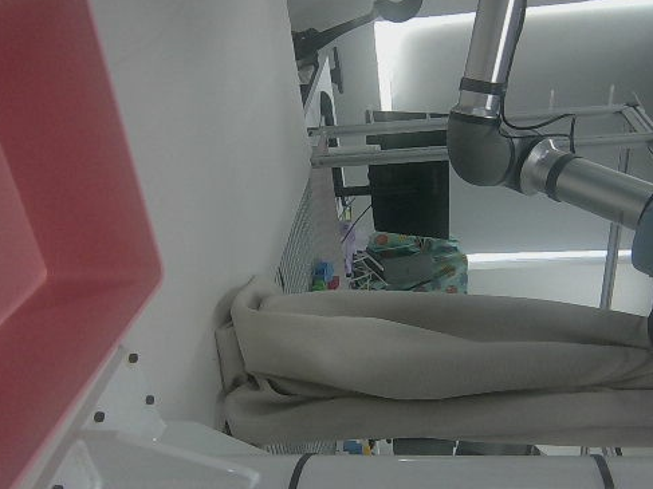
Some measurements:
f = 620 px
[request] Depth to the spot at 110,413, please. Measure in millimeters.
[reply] 592
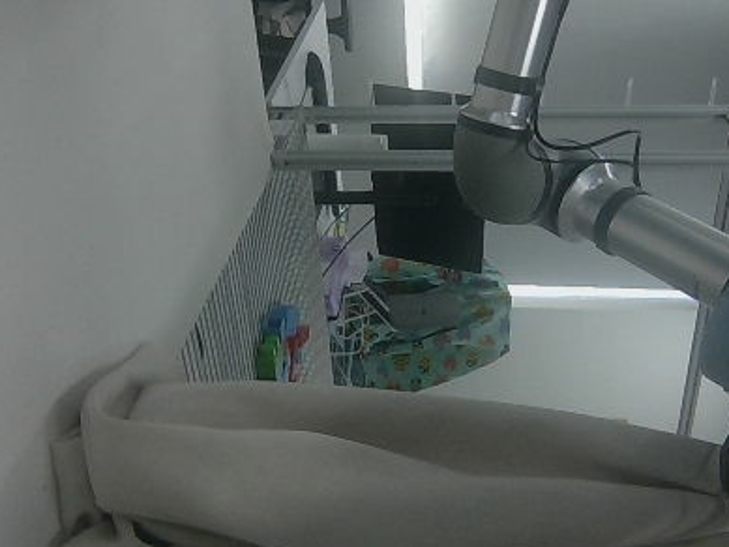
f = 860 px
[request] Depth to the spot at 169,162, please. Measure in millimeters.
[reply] 1107
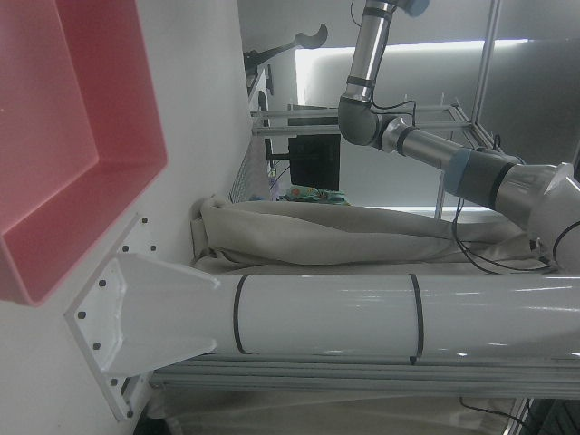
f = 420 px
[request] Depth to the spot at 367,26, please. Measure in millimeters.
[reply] 1174
